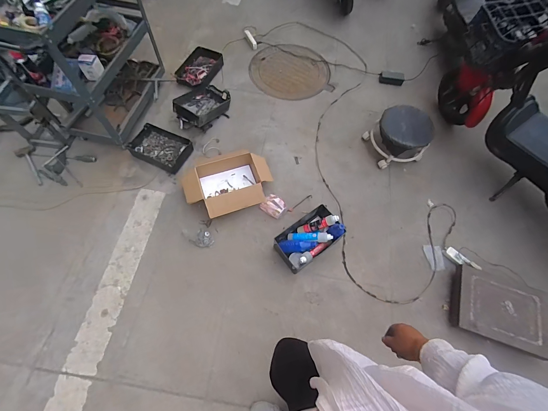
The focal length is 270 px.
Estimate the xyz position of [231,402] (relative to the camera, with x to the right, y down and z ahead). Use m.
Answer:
(-0.181, 0.833, 1.157)

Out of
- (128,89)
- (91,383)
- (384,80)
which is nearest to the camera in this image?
(91,383)

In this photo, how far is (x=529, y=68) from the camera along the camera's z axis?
4.115ft

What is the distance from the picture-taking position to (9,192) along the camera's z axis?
161.3cm

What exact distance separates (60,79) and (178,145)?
64.3 cm

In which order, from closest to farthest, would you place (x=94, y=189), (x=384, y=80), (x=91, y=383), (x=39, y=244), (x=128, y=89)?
(x=91, y=383) → (x=39, y=244) → (x=94, y=189) → (x=128, y=89) → (x=384, y=80)

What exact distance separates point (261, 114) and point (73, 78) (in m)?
1.051

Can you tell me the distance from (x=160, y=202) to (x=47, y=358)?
2.812 ft

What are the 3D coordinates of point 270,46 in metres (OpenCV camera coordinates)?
(-0.030, -1.284, 2.206)

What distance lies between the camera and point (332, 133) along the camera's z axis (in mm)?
1837

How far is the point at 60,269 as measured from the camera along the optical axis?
1391 millimetres

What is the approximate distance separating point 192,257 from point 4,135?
1437 millimetres

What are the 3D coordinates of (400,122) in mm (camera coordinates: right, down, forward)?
(749, -491, 1622)

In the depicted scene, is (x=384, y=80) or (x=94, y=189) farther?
(x=384, y=80)

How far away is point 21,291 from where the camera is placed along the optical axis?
132.5 cm

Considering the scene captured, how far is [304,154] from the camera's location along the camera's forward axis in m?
1.779

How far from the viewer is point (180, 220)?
4.912ft

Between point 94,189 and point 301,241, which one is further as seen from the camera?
point 94,189

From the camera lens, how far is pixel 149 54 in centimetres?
188.7

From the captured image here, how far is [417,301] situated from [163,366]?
1.254 metres

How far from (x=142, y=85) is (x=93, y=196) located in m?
0.842

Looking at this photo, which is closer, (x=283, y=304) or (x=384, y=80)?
(x=283, y=304)

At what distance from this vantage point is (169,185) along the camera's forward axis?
162.0 cm
